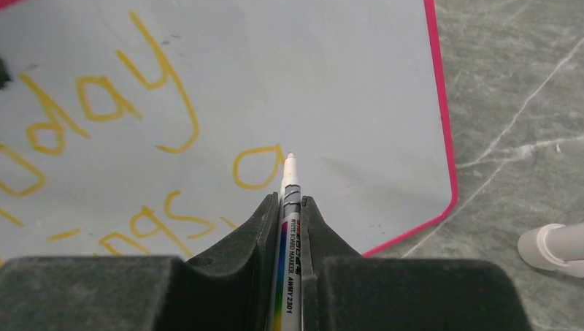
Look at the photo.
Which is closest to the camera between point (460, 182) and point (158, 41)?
point (158, 41)
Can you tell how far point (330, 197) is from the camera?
25.5 cm
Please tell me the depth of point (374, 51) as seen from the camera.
19.1 cm
